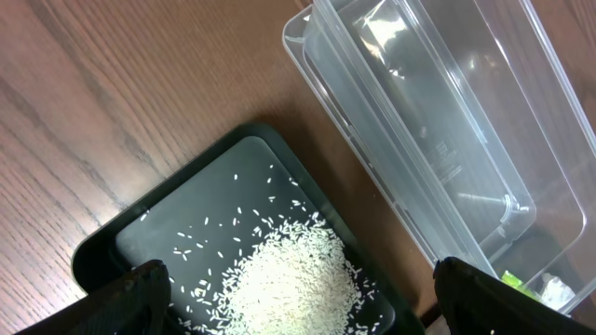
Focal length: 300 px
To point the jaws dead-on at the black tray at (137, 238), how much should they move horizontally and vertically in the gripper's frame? left: 5.6 in and down: 3.9 in
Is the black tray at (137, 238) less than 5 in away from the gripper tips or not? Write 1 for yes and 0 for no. 0
